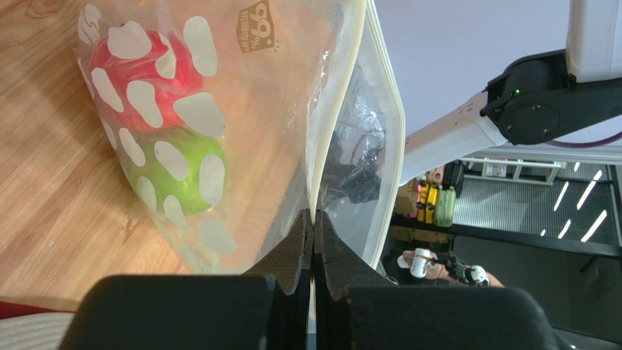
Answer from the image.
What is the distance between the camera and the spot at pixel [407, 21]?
I'd estimate 63.6 cm.
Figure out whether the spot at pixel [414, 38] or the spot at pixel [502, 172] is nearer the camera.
Going with the spot at pixel [414, 38].
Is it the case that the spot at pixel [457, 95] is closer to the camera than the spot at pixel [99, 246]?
No
